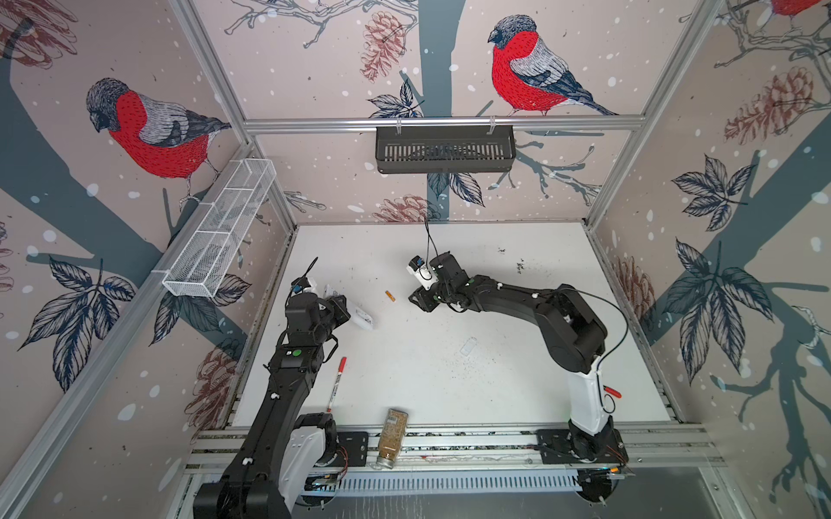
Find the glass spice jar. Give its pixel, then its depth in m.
(393, 434), 0.728 m
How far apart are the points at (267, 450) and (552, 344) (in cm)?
46.9
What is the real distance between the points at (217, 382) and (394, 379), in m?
0.483
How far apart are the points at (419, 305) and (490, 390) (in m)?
0.292
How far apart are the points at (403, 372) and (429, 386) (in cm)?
8.2
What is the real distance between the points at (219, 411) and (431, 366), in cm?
58.9
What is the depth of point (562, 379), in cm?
86.5
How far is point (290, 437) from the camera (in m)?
0.603
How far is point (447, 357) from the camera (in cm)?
89.8
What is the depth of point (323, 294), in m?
0.800
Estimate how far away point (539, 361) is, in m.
0.882
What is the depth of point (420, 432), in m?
0.783
